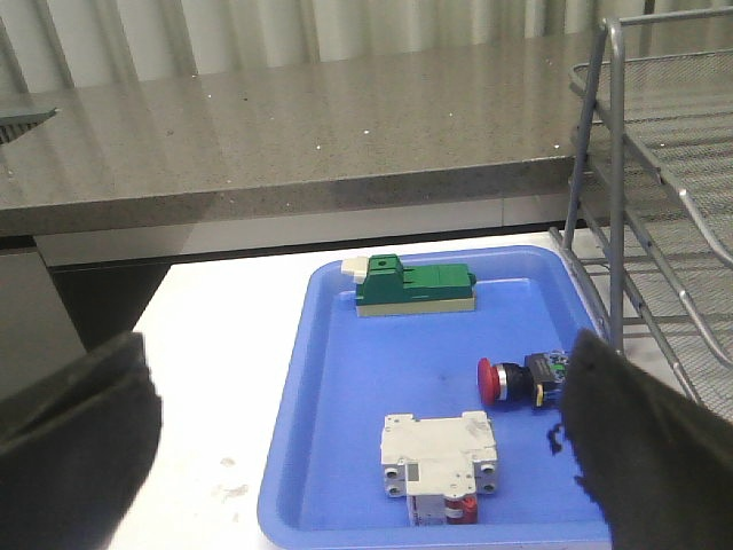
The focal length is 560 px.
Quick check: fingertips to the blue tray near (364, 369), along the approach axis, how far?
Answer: 33.4 centimeters.
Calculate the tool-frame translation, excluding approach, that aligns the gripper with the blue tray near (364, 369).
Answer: Right: 0.3 centimeters and down: 20.0 centimeters.
